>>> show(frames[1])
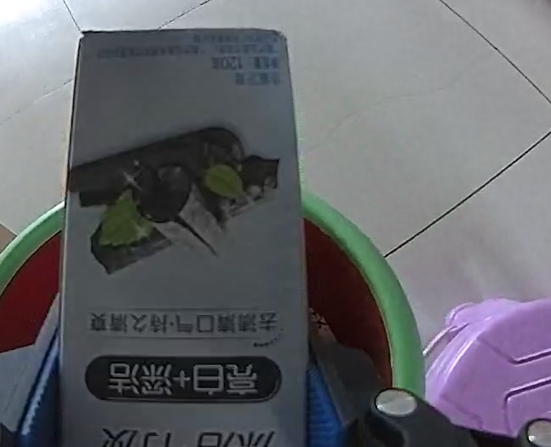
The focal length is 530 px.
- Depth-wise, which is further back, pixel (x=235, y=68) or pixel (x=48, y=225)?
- Looks like pixel (x=48, y=225).
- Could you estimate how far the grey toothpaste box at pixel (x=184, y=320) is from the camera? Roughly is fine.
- The grey toothpaste box at pixel (x=184, y=320) sits about 95 mm away.
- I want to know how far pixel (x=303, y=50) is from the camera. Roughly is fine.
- Roughly 863 mm from the viewpoint.
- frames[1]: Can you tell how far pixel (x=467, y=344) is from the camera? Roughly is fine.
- Roughly 426 mm.
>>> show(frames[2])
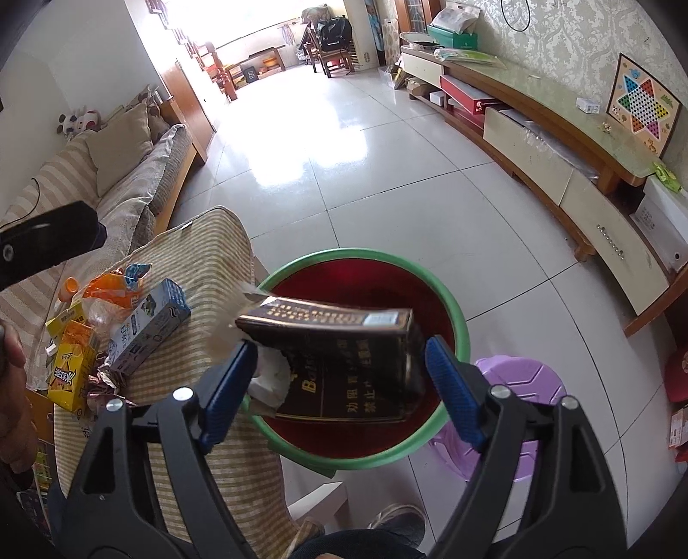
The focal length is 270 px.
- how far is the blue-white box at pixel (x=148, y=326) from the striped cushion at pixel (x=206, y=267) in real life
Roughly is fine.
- Best guess: 117 mm.
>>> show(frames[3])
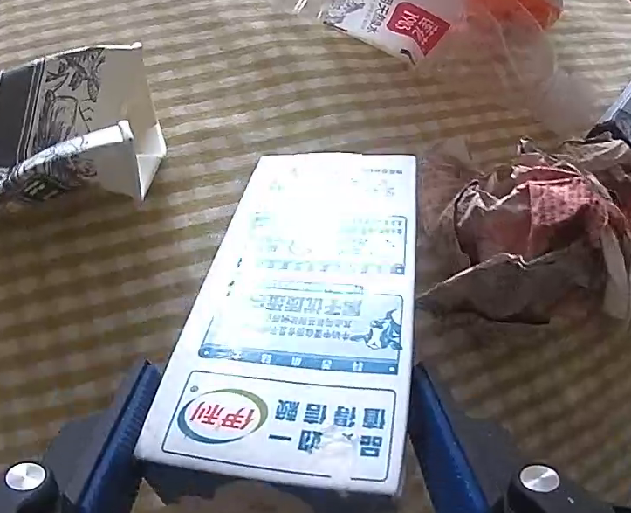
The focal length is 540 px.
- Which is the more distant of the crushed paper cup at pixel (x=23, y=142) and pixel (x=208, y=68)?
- Pixel (x=208, y=68), I'd say.
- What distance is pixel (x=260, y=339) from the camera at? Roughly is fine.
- That's 111 mm.
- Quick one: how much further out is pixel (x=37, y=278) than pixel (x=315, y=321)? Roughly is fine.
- That's about 55 mm.
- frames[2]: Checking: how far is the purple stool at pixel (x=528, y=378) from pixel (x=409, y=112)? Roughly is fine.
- Looks like 1576 mm.
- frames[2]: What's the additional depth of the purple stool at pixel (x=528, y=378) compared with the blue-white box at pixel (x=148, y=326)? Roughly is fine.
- My estimate is 91 mm.
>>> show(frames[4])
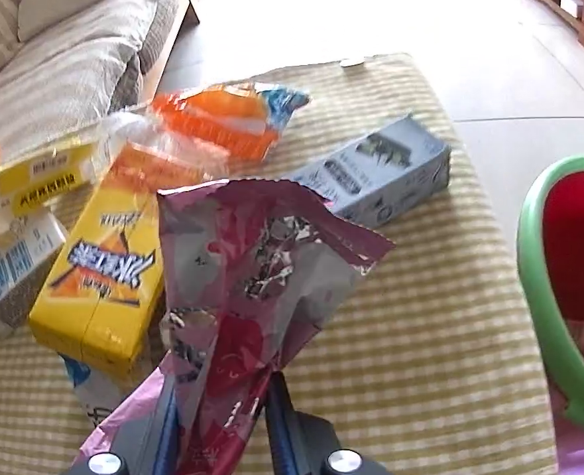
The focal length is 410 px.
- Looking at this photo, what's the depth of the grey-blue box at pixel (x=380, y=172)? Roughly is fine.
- It's about 257 mm away.
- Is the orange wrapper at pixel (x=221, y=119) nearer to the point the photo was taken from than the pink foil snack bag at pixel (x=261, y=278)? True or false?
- False
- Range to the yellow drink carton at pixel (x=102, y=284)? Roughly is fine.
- Approximately 184 mm.
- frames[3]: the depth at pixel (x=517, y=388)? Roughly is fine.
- Looks like 196 mm.
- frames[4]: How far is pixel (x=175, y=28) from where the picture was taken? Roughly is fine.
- Around 1302 mm.
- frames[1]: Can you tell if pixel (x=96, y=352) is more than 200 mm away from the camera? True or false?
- False
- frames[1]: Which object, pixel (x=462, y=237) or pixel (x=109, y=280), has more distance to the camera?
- Pixel (x=462, y=237), it's more distant.
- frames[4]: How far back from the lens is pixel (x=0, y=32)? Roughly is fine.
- About 1055 mm.
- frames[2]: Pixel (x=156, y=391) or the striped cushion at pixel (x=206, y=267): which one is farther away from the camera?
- The striped cushion at pixel (x=206, y=267) is the farther one.
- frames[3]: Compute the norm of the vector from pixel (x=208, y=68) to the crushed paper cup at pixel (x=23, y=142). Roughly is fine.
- Just about 94 mm.
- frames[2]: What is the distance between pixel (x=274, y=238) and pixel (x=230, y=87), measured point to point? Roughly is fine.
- About 3111 mm.
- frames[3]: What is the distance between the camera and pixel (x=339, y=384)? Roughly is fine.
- Somewhere near 102 mm.
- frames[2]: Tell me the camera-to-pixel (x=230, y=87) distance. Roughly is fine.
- It's about 2688 mm away.
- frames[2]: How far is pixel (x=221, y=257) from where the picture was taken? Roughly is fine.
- 356 mm, roughly.
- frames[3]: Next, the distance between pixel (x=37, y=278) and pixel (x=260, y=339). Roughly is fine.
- About 105 mm.
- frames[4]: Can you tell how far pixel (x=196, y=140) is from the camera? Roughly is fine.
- It's about 315 mm away.
